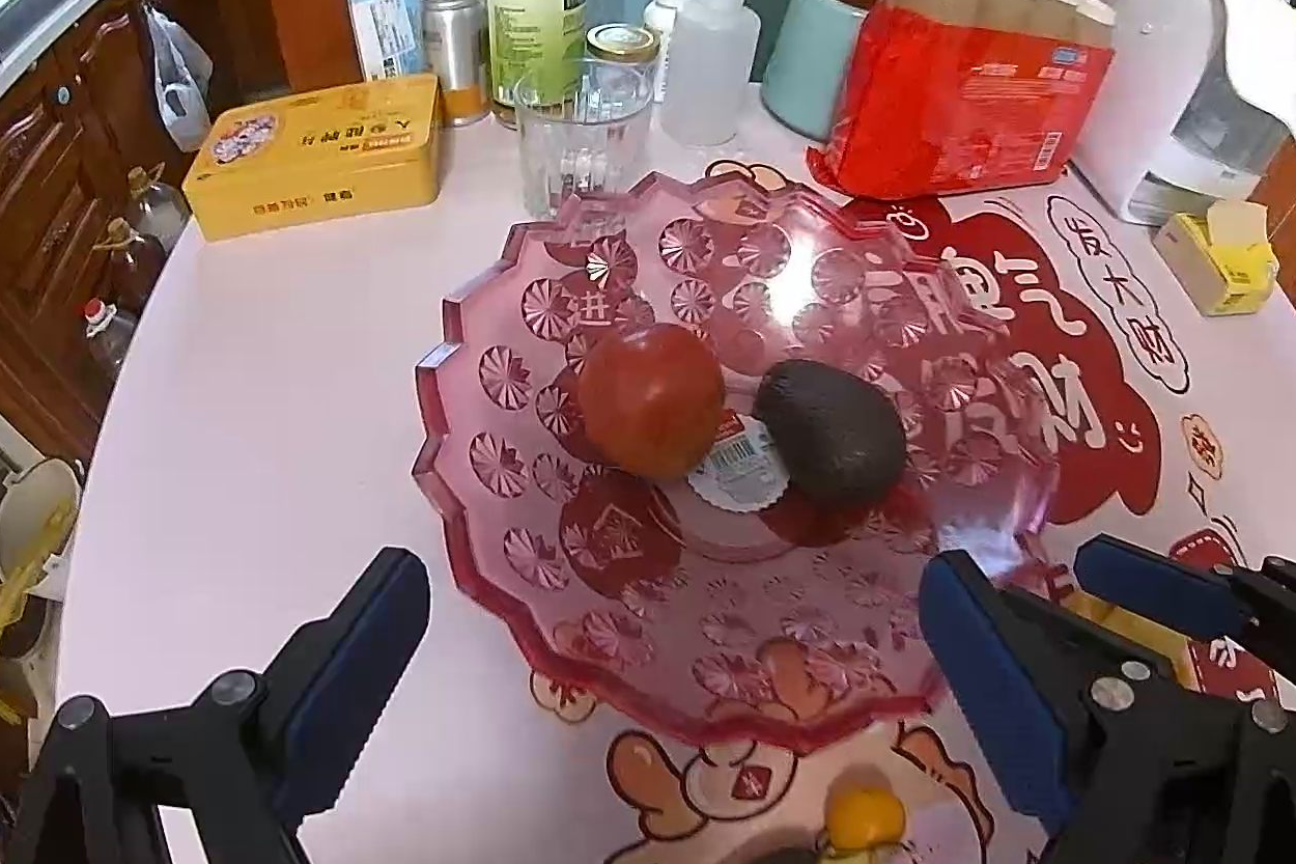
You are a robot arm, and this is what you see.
### In a depth visualization where nearer surfaces are drawn brighter, which would appear brighter, the yellow round fruit located at [863, 818] or the yellow tissue pack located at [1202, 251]?
the yellow round fruit

### Which horizontal direction in the camera image points from the yellow tissue pack toward the yellow round fruit located at [863, 818]: left or right?
left

### If I exchange the positions of the yellow tissue pack and the yellow round fruit located at [863, 818], which way does the yellow tissue pack travel in this photo, right or left?
left

### Viewed upside down, would the dark avocado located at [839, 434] look higher in the photo than the yellow tissue pack?
yes

### Flicking between left and right images of a stereo camera here, which would appear to jump less: the yellow round fruit located at [863, 818] or the yellow tissue pack?
the yellow tissue pack

### With image rows numbered from the top starting at zero, is the row number of the yellow round fruit located at [863, 818] larger than that of the yellow tissue pack?
yes

